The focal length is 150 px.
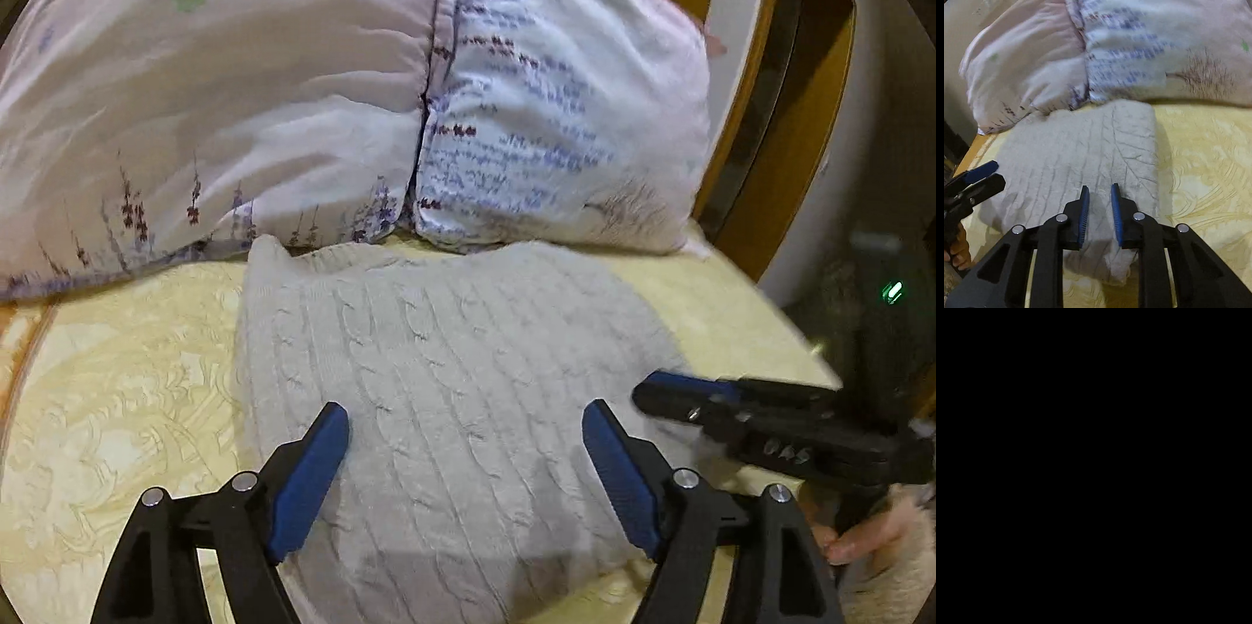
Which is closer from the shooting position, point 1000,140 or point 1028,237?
point 1028,237

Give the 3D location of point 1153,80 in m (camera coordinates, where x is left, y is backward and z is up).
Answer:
(-0.090, -0.207, 0.121)

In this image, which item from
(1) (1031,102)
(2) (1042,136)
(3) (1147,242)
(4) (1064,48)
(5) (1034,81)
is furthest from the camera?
(1) (1031,102)

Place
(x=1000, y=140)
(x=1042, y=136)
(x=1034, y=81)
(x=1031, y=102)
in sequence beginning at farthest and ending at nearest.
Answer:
(x=1000, y=140) → (x=1031, y=102) → (x=1034, y=81) → (x=1042, y=136)

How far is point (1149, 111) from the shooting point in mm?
164

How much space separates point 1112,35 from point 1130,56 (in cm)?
4.8

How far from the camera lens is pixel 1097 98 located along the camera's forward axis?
273mm

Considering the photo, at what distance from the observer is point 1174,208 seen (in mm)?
130

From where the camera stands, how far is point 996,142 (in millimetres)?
385

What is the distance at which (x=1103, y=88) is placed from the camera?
249mm

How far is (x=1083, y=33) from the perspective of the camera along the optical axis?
219mm

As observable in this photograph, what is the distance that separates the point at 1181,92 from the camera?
0.681 feet

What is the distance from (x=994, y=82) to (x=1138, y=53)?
0.341 m

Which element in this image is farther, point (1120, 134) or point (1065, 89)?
point (1065, 89)

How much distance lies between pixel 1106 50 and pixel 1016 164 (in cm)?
22.9

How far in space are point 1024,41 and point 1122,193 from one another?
1.113 ft

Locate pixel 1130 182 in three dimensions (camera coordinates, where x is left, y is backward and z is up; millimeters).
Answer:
(-26, -111, -22)

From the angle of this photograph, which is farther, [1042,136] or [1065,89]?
[1065,89]

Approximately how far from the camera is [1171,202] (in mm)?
135

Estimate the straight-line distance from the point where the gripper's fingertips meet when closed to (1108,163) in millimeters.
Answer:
30

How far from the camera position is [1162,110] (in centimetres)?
23.0

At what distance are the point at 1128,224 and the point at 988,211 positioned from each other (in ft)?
0.608

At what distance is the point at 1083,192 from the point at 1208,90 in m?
0.255

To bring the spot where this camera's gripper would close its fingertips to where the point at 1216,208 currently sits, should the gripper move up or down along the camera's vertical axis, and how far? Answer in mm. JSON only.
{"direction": "down", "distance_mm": 21}

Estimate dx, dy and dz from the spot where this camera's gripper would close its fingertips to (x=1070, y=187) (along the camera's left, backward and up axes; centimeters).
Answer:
(3.0, -0.2, 0.6)

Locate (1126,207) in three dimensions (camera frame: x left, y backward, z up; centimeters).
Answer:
(-1.8, -8.6, -3.4)

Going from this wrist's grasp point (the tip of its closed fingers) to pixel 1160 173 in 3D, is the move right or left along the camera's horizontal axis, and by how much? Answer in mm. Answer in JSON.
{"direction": "right", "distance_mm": 70}
